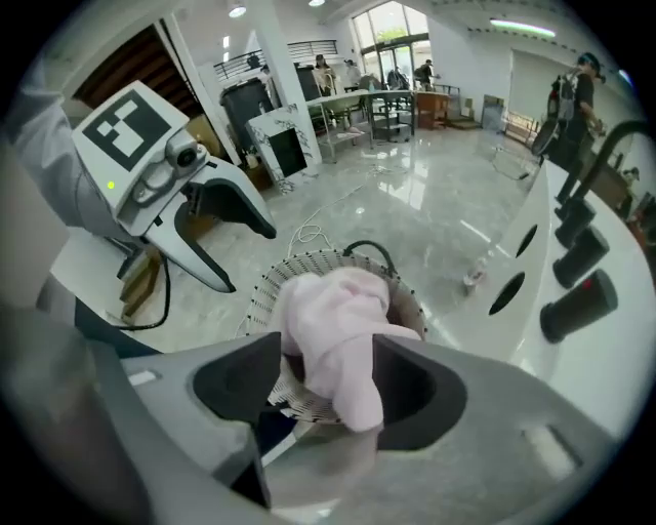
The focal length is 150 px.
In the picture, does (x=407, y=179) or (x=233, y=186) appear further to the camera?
(x=407, y=179)

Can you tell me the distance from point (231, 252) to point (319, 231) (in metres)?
0.81

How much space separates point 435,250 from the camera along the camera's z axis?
0.78 meters

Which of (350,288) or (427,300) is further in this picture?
(427,300)

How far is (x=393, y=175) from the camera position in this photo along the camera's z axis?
52.78 inches

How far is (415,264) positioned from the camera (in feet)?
2.53

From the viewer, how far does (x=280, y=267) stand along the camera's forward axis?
454mm

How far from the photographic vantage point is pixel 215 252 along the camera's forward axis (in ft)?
4.35

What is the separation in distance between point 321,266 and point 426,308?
55.7 centimetres

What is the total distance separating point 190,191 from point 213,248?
1583 mm

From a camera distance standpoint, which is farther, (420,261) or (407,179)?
(407,179)

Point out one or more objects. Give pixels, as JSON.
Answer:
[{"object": "cloth", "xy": [338, 339]}]

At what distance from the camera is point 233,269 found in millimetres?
1115

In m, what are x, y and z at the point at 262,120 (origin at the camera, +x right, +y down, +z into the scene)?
(-0.522, -1.205, 1.022)

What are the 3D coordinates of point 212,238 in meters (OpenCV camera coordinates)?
(-1.229, -0.235, 1.505)

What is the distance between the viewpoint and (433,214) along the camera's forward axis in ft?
3.08

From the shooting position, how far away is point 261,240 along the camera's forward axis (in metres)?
1.23

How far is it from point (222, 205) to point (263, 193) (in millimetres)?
1882
